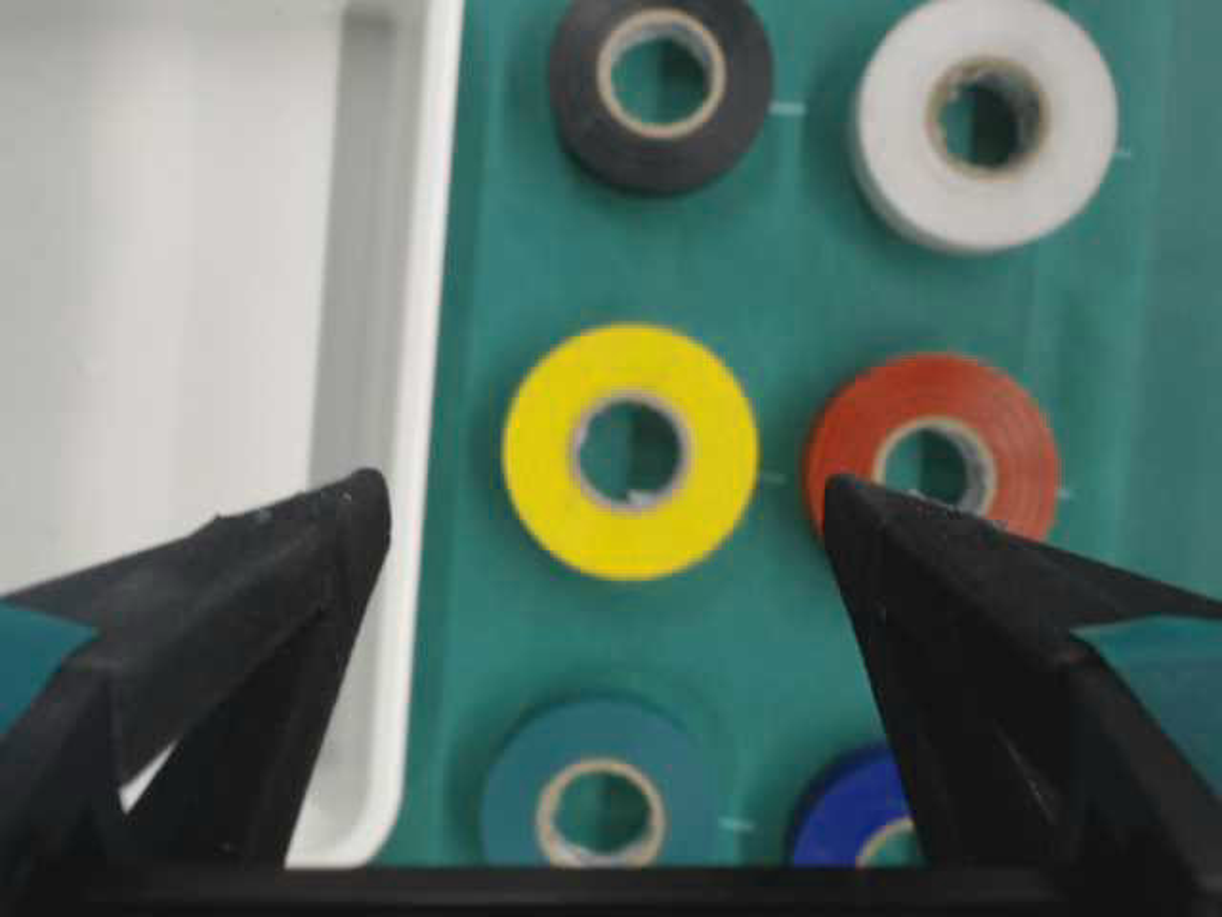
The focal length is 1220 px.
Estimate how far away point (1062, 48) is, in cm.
36.0
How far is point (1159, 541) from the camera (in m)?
0.382
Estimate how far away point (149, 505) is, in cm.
38.2
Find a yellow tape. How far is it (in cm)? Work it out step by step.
Location: (642, 363)
Edges: (503, 452), (757, 452)
Span in pixels = 757 - 503 = 254 px
Real span: about 7.5 cm
Distance from the camera = focal length * real span / span in pixels = 1220 * 7.5 / 254 = 36.0 cm
